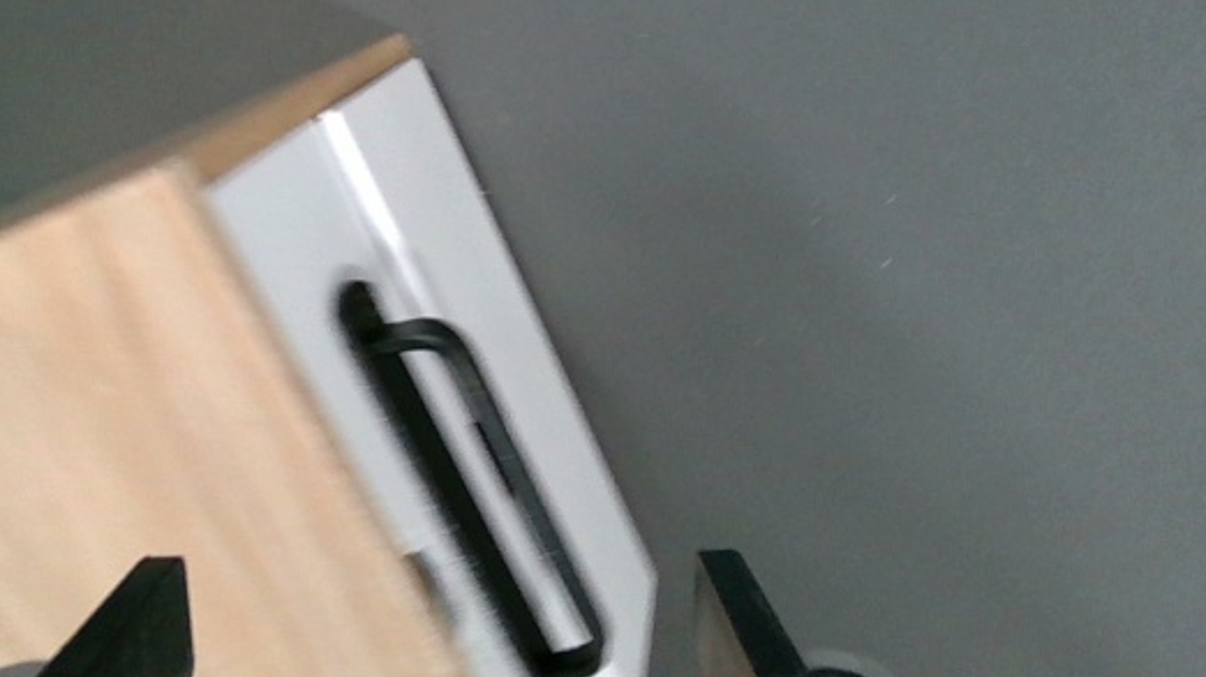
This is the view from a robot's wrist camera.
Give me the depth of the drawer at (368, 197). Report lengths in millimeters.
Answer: 340
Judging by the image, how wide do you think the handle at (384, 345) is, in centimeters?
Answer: 3.5
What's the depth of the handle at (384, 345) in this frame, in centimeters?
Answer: 31.2
